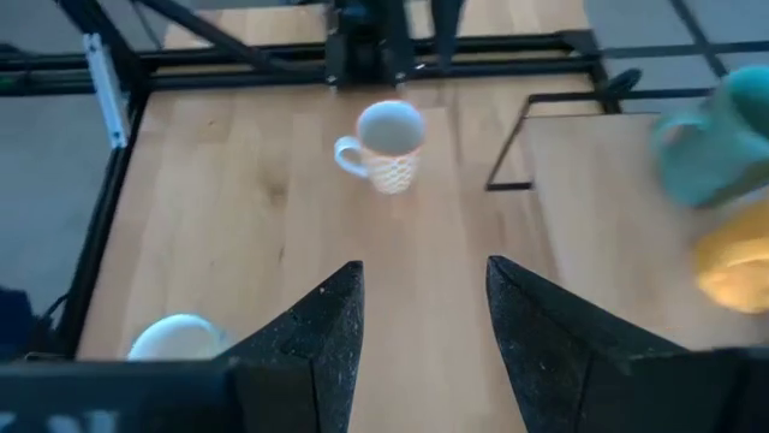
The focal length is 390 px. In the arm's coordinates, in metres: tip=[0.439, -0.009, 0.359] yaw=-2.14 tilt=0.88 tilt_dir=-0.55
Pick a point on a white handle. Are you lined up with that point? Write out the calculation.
White handle: pixel (349, 143)
Where the gripper would land, going straight down: (401, 400)
Error right in the picture ≈ -0.059 m
Error up in the picture ≈ 0.265 m
Picture right, in the arm's axes = (cos(yaw), sin(yaw)) = (cos(-2.14), sin(-2.14)) = (-0.539, -0.842)
Picture up, in the arm's axes = (-sin(yaw), cos(yaw)) = (0.842, -0.539)
Move = error right × picture right + error up × picture up = -0.059 × (-0.539, -0.842) + 0.265 × (0.842, -0.539) = (0.255, -0.093) m
Goal = tip + move = (0.439, -0.009) + (0.255, -0.093) = (0.694, -0.102) m
Distance to move = √(0.255² + (-0.093)²) = 0.271 m
Lined up (within 0.02 m)? 0.271 ≥ 0.02, so no
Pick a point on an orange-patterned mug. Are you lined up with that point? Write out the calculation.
Orange-patterned mug: pixel (388, 140)
Where the gripper would land, going straight down: (401, 400)
Error right in the picture ≈ -0.013 m
Error up in the picture ≈ 0.279 m
Picture right, in the arm's axes = (cos(yaw), sin(yaw)) = (cos(-2.14), sin(-2.14)) = (-0.539, -0.842)
Picture up, in the arm's axes = (-sin(yaw), cos(yaw)) = (0.842, -0.539)
Move = error right × picture right + error up × picture up = -0.013 × (-0.539, -0.842) + 0.279 × (0.842, -0.539) = (0.242, -0.139) m
Goal = tip + move = (0.439, -0.009) + (0.242, -0.139) = (0.681, -0.148) m
Distance to move = √(0.242² + (-0.139)²) = 0.279 m
Lined up (within 0.02 m)? 0.279 ≥ 0.02, so no
